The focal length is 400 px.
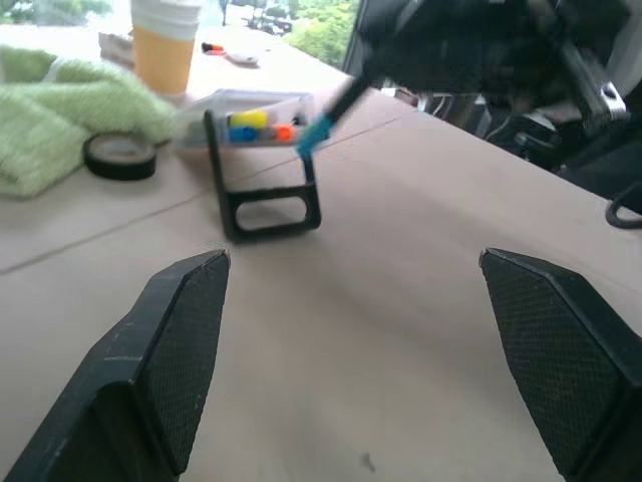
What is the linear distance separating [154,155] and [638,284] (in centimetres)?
46.6

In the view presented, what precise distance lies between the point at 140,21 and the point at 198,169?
17.7cm

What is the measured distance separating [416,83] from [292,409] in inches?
6.32

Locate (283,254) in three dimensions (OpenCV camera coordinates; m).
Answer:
(-0.027, 0.009, 0.290)

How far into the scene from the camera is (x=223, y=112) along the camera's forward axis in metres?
0.272

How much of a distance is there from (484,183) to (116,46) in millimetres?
465

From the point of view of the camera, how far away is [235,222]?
280mm

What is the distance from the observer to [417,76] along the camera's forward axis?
0.539ft

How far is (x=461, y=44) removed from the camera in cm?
15.6

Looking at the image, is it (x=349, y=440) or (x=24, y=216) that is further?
(x=24, y=216)

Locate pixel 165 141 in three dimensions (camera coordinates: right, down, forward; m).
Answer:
(-0.138, -0.090, 0.352)

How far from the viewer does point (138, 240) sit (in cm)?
26.2

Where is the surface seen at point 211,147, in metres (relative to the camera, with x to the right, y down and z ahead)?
(-0.077, -0.066, 0.277)

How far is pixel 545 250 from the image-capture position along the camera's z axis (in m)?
0.392

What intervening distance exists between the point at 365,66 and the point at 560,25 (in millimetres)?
76

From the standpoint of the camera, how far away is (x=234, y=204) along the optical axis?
0.278 metres

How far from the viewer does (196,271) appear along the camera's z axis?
0.080 metres

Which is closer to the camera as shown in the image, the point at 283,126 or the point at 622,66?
the point at 622,66

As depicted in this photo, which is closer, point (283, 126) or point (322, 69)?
point (283, 126)

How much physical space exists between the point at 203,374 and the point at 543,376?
6.7 centimetres

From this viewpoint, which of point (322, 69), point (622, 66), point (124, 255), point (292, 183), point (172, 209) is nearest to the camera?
point (622, 66)

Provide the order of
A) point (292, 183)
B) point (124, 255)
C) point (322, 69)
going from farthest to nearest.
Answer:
point (322, 69), point (292, 183), point (124, 255)

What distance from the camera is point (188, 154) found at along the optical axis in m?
0.363
